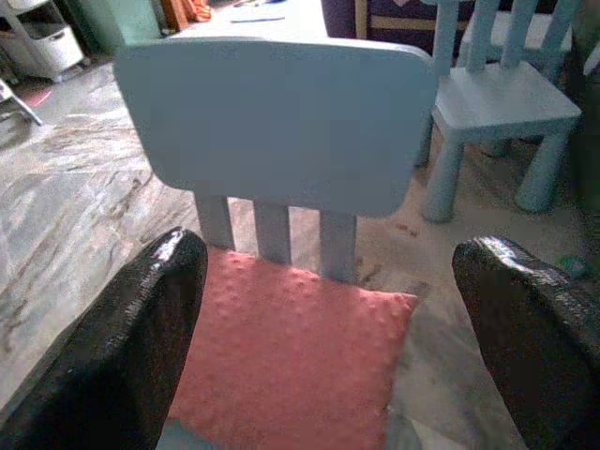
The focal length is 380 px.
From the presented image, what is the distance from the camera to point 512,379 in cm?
8.0

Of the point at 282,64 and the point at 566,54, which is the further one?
the point at 566,54

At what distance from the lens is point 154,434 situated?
0.234 feet

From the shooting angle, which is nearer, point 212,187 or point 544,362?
point 544,362

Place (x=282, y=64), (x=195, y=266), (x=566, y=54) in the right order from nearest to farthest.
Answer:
(x=195, y=266)
(x=282, y=64)
(x=566, y=54)

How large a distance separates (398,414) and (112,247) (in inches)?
35.07

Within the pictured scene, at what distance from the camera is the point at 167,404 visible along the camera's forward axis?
0.078 m

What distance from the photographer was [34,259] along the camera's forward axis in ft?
3.685

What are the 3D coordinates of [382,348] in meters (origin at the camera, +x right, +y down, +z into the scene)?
(0.090, 0.146, 0.429)

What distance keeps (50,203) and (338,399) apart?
1.295m

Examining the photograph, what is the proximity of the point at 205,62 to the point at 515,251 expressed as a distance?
0.398 meters

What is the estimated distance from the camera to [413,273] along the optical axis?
94.5cm

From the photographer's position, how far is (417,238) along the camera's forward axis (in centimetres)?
101.6

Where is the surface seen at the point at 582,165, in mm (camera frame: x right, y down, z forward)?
(652, -122, 888)

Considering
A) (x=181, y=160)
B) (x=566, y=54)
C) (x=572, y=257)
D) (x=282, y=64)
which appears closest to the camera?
(x=282, y=64)

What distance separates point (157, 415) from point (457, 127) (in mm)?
908

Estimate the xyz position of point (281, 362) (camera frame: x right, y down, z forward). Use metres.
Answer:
(-0.022, 0.161, 0.426)

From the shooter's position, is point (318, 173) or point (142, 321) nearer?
point (142, 321)

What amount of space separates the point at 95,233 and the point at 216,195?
842 mm

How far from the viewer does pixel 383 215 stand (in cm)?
44.4

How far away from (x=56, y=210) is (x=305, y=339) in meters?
1.182

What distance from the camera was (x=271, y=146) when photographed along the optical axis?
1.440 ft

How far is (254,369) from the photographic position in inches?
16.69
